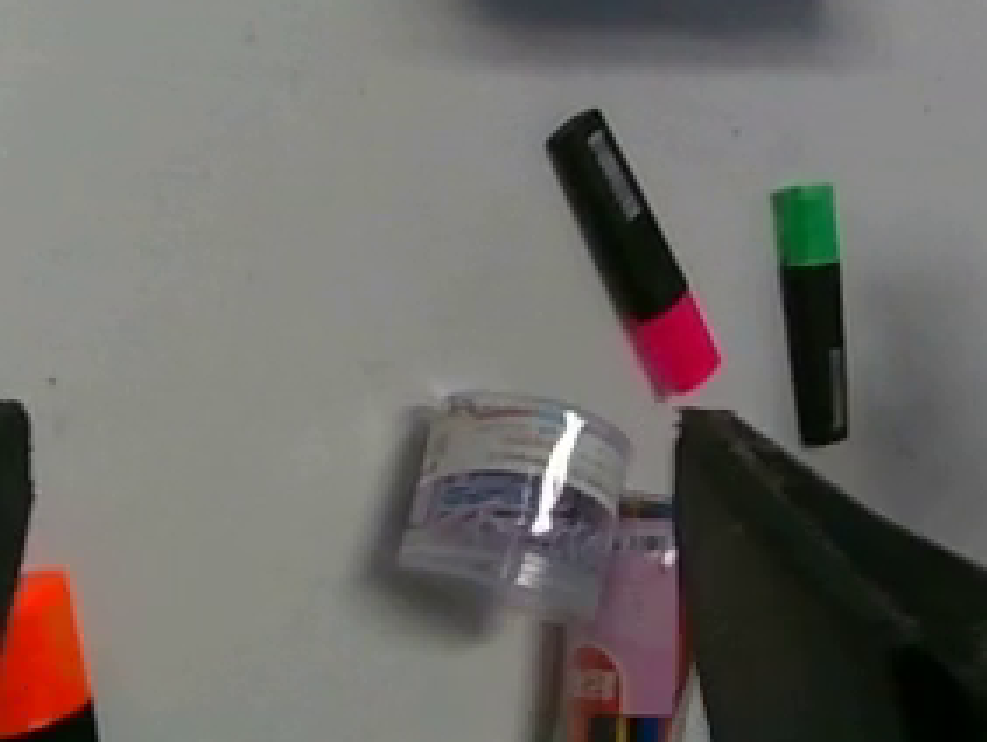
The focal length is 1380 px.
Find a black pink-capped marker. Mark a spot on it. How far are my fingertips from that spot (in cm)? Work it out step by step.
Where the fingertips would meet: pixel (344, 437), depth ≈ 14.9 cm
Black pink-capped marker: pixel (649, 288), depth ≈ 47.7 cm
Forward = object depth − fingertip depth = 47.7 − 14.9 = 32.8 cm
Right of the fingertips ≈ 9.4 cm
Down from the fingertips ≈ -1.5 cm
Straight-line distance = √(forward² + right² + down²) = √(32.8² + 9.4² + (-1.5)²) = 34.2 cm
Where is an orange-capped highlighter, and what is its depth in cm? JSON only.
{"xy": [43, 740], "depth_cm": 31.8}
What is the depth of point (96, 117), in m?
0.35
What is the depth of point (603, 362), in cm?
47.9
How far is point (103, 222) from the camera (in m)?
0.35
